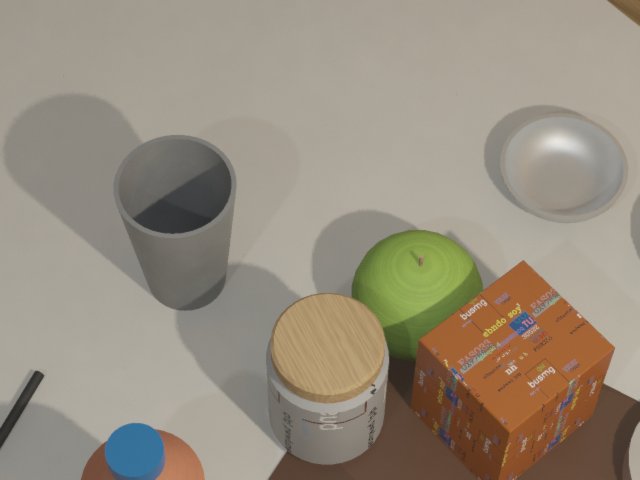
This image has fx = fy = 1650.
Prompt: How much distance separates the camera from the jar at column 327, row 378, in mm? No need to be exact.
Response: 925 mm.

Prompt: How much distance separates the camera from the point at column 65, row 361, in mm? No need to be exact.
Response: 1041 mm.

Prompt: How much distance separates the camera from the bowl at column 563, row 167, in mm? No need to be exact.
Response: 1114 mm.

